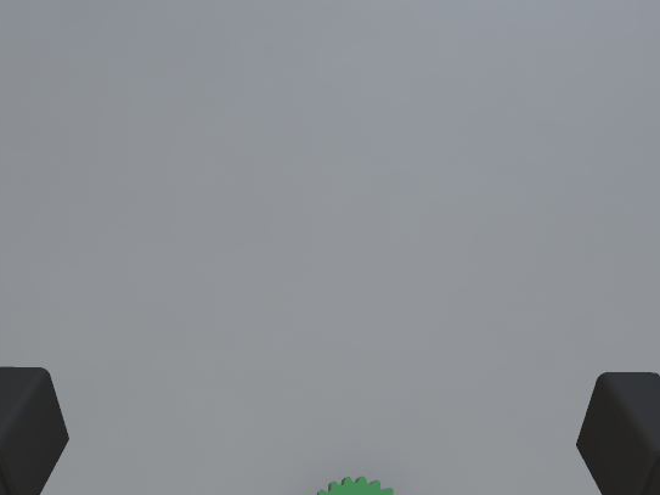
How far is the spot at pixel (x=441, y=494) from the tool's pointing line, up or down, in the wrist camera image?
[A] 11.2cm up
[B] 11.2cm down
[B] 11.2cm down
Up or down from the gripper's aim in the wrist cam: how far to the spot at pixel (x=206, y=470)?
[A] 10.5cm up
[B] 10.5cm down
[B] 10.5cm down
From the wrist camera view, is the spot at pixel (x=441, y=494) on the gripper's left side?
[A] Yes
[B] No
[B] No
left or right for the spot at pixel (x=206, y=470)
[A] left
[B] right
[A] left
What's the forward offset of the spot at pixel (x=441, y=494) from the fingertips along the tool axis?
[A] 1.6cm
[B] 16.9cm
[C] 3.5cm
[D] 7.7cm
[D] 7.7cm
